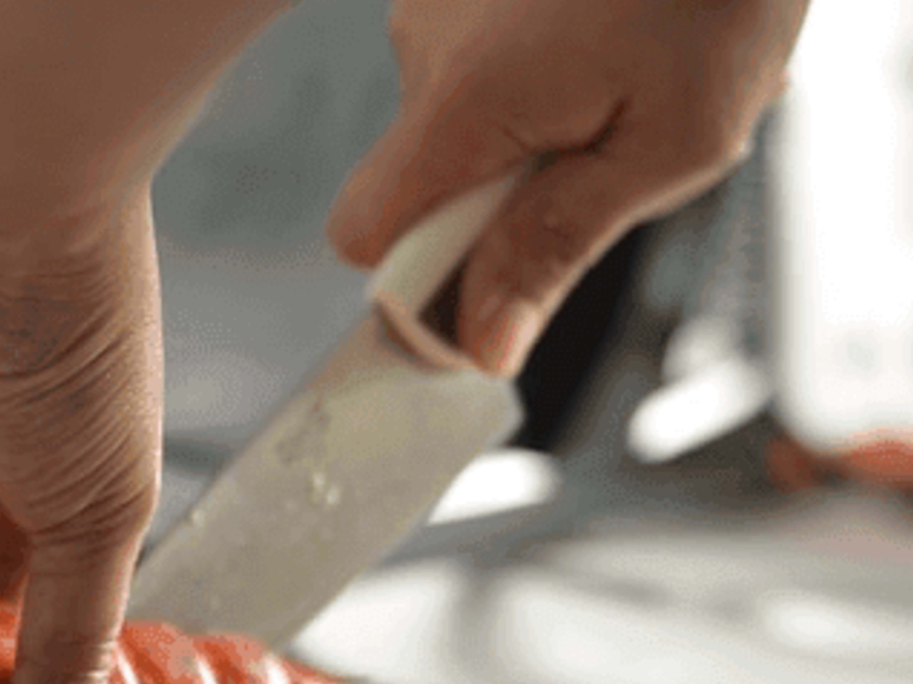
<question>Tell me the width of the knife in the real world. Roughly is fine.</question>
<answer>About 43 mm.</answer>
